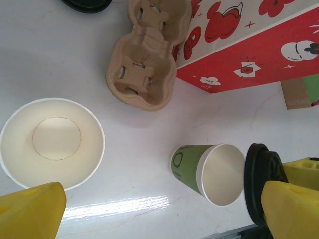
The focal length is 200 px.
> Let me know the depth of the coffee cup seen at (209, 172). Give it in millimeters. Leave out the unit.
326
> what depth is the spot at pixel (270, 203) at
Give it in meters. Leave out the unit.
0.087
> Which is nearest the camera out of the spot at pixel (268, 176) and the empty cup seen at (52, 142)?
spot at pixel (268, 176)
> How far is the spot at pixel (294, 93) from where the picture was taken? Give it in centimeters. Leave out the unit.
49.9
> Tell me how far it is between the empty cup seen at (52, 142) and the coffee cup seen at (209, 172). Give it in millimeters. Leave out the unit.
244
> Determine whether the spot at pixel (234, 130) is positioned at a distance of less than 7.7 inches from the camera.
no
